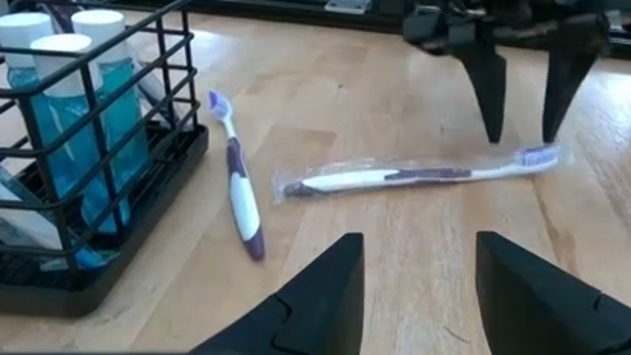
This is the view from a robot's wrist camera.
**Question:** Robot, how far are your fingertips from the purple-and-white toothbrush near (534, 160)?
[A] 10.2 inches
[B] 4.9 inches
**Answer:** A

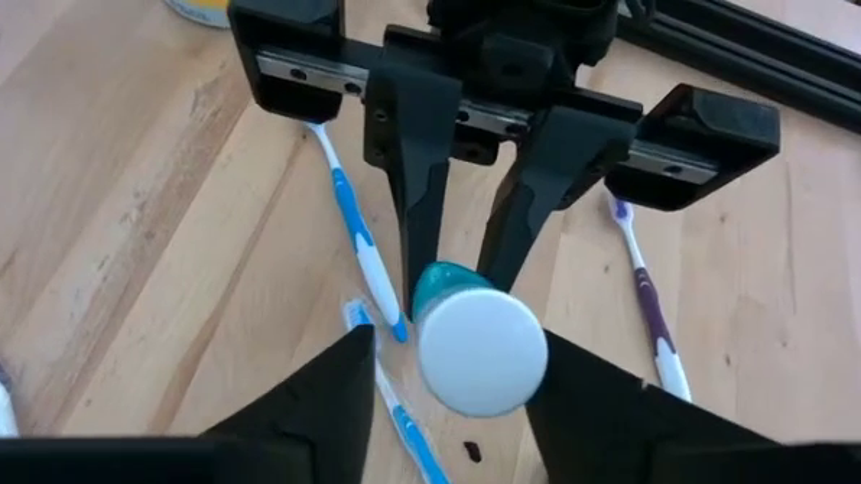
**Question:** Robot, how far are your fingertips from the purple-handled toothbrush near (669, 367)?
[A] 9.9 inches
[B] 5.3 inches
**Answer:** A

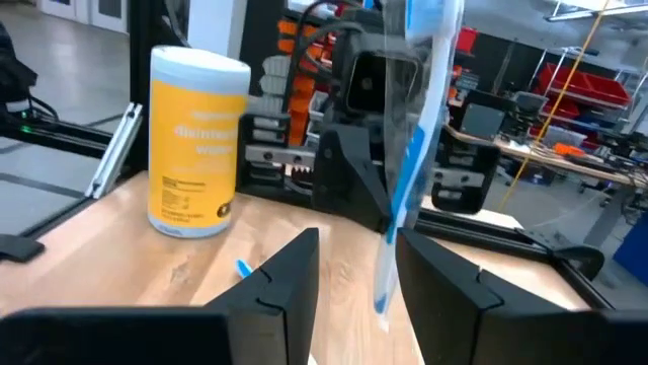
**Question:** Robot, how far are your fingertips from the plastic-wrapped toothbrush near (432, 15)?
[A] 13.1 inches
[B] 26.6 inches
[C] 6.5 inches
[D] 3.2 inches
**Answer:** D

